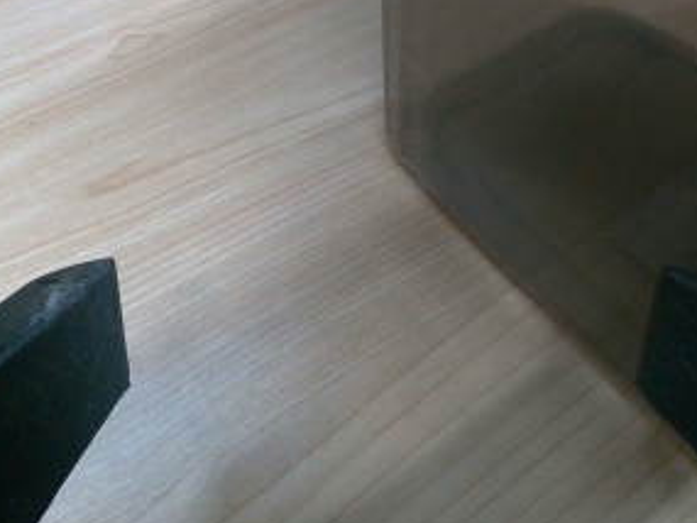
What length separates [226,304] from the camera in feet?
0.476

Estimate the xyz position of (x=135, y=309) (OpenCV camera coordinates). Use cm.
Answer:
(-5.8, 1.3, 14.4)

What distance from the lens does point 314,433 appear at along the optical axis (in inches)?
5.05

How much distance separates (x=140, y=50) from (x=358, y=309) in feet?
0.436

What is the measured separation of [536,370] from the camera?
13.7cm

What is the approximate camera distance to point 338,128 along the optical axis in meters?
0.178

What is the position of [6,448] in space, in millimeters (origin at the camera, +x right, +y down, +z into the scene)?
(-40, 22, 60)

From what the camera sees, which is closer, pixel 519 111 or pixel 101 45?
pixel 519 111

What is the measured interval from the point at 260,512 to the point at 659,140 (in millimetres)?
108

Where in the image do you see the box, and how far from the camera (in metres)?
[607, 128], 0.090 metres

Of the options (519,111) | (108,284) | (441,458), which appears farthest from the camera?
(441,458)

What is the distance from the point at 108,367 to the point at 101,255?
3.14 inches

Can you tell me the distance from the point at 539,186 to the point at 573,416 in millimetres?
60

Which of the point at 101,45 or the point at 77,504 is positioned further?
the point at 101,45

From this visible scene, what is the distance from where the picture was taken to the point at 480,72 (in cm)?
10.7

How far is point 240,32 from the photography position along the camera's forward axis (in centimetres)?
20.2

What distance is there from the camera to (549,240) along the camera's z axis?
4.69 inches

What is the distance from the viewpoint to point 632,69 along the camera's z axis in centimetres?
8.2
